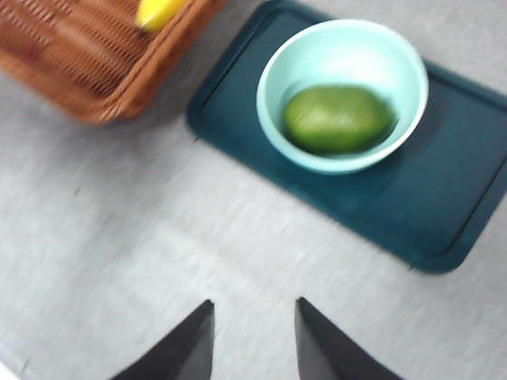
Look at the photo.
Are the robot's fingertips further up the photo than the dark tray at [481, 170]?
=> no
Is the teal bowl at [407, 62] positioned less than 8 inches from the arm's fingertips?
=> no
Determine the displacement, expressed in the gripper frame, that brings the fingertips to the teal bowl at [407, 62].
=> right: 4.5 inches, up: 2.7 inches, forward: 8.5 inches
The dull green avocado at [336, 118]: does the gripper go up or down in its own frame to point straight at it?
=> up
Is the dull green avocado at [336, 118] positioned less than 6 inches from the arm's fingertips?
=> no
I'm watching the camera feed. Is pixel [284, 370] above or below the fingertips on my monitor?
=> below
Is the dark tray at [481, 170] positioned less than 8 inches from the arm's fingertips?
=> no
